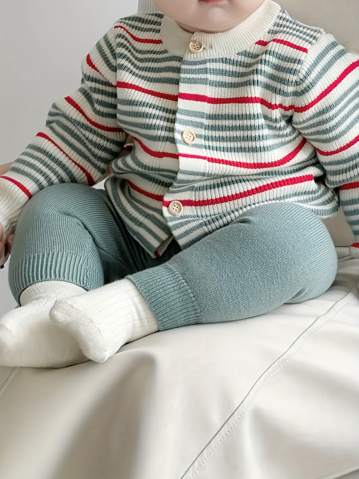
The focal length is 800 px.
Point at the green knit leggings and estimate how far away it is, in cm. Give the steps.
Position in the image: (176, 277)
Opposite edges: (13, 243), (334, 272)
Span in the image = √((334 − 13)² + (272 − 243)²) = 322 px
Real span ≈ 29.1 cm
Depth = focal length × real span ÷ span in the image = 800 × 29.1 ÷ 322 = 72.3 cm
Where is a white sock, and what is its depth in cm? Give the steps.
Position in the image: (105, 318)
Opposite edges: (50, 320), (152, 313)
Span in the image = √((152 − 50)² + (320 − 313)²) = 102 px
Real span ≈ 8.2 cm
Depth = focal length × real span ÷ span in the image = 800 × 8.2 ÷ 102 = 64.3 cm
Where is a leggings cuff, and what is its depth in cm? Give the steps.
Position in the image: (167, 296)
Opposite edges: (144, 269), (191, 323)
Span in the image = √((191 − 144)² + (323 − 269)²) = 72 px
Real span ≈ 6.0 cm
Depth = focal length × real span ÷ span in the image = 800 × 6.0 ÷ 72 = 66.7 cm
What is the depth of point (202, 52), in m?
0.810
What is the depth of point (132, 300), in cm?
66.4
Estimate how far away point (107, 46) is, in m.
0.876
